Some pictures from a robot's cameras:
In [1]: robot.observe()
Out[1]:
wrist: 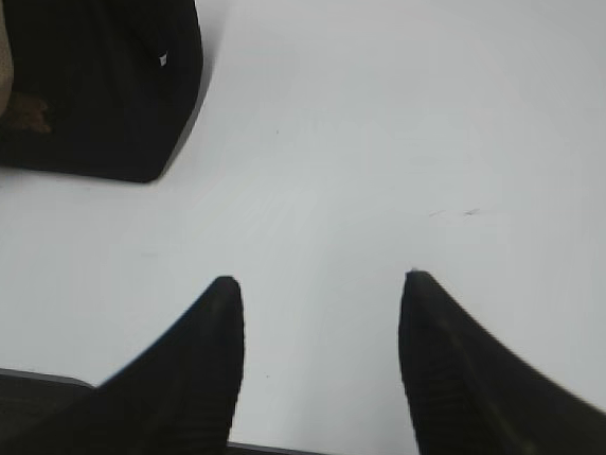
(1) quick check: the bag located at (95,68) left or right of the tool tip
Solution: Left.
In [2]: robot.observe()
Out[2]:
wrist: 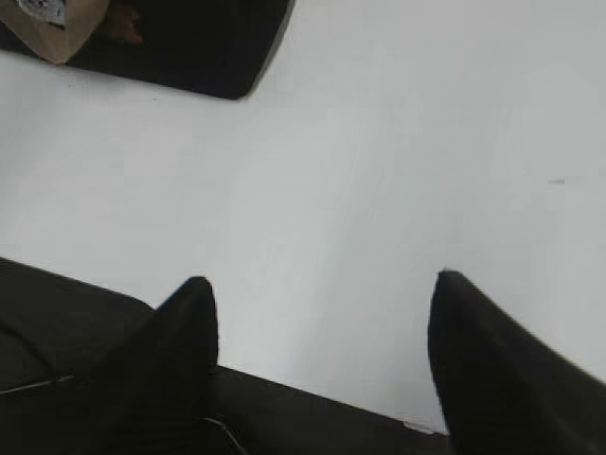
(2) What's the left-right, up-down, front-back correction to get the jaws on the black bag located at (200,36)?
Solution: 0.076 m left, 0.034 m up and 0.261 m forward.
